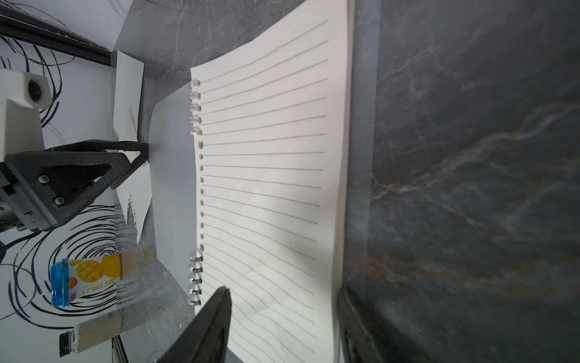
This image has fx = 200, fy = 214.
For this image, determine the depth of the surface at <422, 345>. 3.0 in.
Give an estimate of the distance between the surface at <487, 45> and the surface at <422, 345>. 3.9 in.
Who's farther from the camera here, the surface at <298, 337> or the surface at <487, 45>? The surface at <298, 337>.
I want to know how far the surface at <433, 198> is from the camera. 2.9 in.
